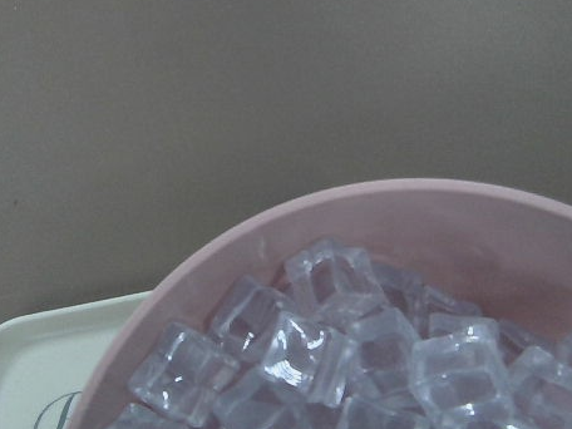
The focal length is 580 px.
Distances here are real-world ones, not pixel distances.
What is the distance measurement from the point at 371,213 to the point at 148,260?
0.423 ft

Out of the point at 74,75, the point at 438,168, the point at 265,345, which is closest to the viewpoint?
the point at 265,345

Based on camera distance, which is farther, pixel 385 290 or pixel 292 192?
pixel 292 192

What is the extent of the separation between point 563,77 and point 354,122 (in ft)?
0.325

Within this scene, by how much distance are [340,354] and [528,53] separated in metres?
0.184

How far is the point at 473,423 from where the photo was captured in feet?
0.578

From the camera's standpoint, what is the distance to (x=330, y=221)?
0.179 meters

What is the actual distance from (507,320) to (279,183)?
0.383ft

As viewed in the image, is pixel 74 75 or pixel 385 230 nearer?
pixel 385 230

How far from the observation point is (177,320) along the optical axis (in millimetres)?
173

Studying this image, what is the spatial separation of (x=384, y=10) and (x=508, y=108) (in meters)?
0.078

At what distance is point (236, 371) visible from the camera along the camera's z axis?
0.179m

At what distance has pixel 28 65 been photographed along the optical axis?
0.300 meters

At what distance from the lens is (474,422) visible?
0.176 m

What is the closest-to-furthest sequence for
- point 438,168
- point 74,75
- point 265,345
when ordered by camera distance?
point 265,345, point 438,168, point 74,75

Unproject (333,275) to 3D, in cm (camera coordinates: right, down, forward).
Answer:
(1.5, 2.0, 19.1)

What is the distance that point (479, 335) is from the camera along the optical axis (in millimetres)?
181

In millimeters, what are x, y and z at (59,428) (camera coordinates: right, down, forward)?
(-98, 93, 249)

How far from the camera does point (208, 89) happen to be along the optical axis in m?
0.289

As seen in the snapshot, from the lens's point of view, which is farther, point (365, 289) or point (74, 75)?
point (74, 75)

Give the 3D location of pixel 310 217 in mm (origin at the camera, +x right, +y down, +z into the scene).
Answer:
(7, 1, 174)

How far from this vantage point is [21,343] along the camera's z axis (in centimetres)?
25.8

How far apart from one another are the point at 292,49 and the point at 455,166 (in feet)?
0.321
